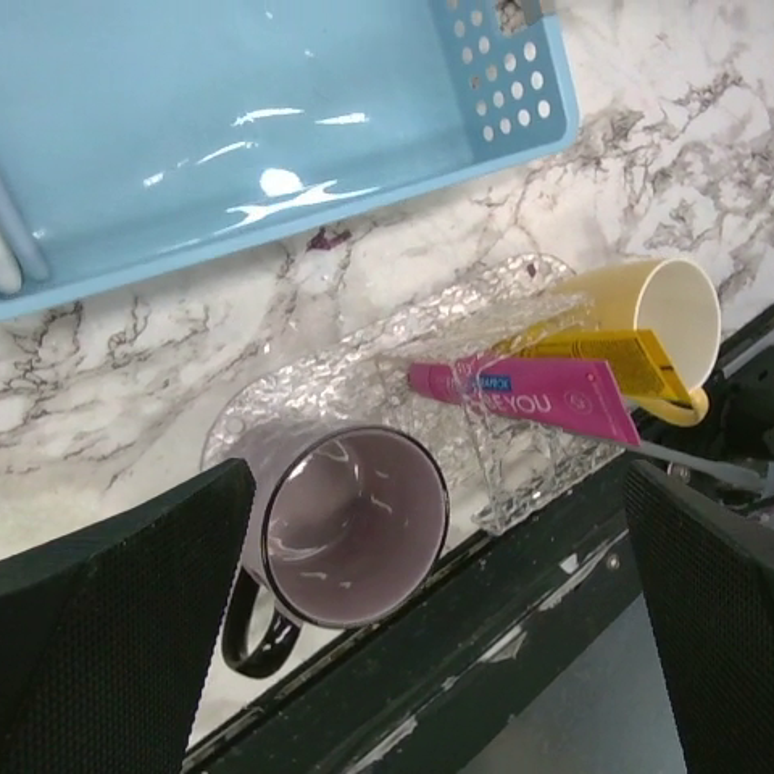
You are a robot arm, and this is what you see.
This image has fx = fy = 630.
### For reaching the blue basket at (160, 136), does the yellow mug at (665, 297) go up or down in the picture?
Up

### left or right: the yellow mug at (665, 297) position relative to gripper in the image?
Right

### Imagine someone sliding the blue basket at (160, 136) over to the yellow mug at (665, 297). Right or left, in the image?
Right

